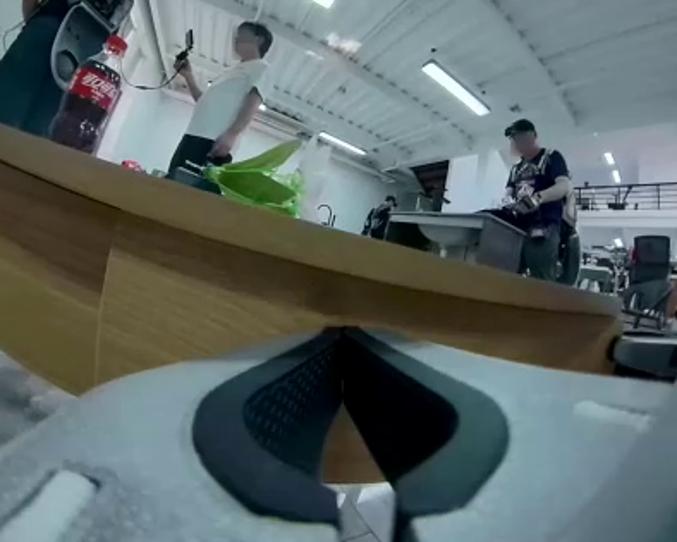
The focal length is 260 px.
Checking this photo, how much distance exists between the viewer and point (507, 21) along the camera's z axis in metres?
1.472

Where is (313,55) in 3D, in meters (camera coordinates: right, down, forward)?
(-0.360, -2.801, 2.653)

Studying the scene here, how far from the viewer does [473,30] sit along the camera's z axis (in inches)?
69.10

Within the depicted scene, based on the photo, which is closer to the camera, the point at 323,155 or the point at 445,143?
the point at 323,155

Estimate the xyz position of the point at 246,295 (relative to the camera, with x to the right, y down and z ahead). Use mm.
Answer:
(-35, 10, 100)

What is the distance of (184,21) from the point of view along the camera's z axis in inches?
93.03

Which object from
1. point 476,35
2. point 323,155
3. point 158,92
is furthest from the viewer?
point 158,92

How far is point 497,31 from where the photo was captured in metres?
1.665

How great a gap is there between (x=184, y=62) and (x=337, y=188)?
4.179 meters

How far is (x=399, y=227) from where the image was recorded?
1.852 metres

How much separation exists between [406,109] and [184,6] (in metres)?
3.738

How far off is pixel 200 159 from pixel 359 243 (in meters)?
1.412

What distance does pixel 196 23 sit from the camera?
7.912ft

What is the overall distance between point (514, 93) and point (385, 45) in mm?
1908

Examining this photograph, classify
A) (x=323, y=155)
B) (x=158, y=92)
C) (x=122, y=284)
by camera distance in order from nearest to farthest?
(x=122, y=284) → (x=323, y=155) → (x=158, y=92)

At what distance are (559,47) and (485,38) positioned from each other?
0.844 meters

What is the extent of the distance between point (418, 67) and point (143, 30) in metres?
4.161

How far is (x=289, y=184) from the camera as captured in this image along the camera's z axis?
0.700 feet

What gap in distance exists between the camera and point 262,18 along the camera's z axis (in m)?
2.181

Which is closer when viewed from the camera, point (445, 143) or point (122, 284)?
point (122, 284)

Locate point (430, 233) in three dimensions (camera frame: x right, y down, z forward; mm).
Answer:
(597, -229, 1616)

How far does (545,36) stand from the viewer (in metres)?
1.487

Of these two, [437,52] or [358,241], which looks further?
[437,52]
